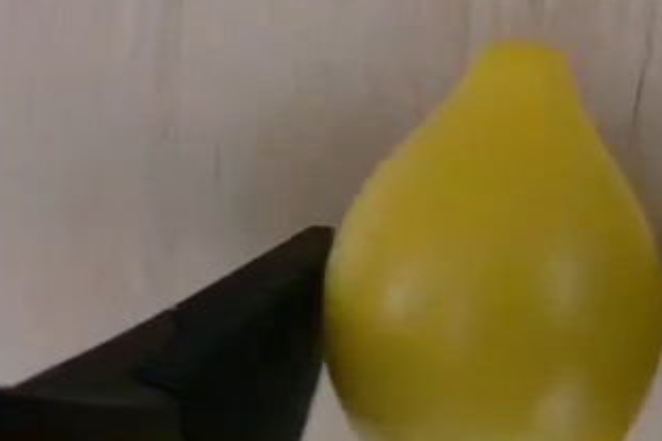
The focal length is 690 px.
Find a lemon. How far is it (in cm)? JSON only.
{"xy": [494, 281], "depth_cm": 7.8}
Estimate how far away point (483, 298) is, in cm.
7.8
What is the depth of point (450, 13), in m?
0.11
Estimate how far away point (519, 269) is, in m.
0.08
